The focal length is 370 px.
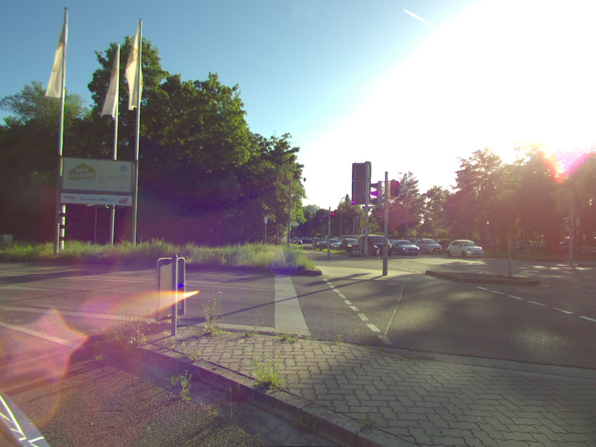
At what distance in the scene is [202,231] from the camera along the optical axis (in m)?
36.1

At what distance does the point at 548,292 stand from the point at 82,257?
674 inches

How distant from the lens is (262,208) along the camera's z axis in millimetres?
34783

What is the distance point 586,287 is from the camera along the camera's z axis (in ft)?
34.6

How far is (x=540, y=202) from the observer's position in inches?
1730

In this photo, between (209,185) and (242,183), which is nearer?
(209,185)

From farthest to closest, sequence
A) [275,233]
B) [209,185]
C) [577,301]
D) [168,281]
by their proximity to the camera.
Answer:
[275,233]
[209,185]
[168,281]
[577,301]

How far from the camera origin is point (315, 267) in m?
12.9

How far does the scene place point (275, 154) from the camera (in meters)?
44.3

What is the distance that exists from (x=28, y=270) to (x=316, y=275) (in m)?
10.5

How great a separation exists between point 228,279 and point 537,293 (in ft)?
27.3

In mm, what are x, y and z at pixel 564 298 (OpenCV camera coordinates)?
(6021, 1650, 8360)

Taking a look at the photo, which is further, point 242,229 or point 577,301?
point 242,229

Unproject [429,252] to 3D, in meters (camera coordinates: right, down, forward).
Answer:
(13.22, 2.86, 37.38)

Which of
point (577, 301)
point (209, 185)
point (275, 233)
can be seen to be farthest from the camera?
point (275, 233)

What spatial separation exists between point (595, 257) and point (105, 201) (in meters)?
45.6

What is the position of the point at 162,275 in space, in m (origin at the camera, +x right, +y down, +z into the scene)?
(-4.46, 1.64, 12.24)

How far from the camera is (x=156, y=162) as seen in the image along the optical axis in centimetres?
3977

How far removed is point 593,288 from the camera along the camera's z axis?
10.4m

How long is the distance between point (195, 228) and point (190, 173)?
18.9 ft

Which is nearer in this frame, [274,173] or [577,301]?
[577,301]

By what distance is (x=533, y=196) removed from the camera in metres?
43.4

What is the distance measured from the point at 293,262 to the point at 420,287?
4.54 metres
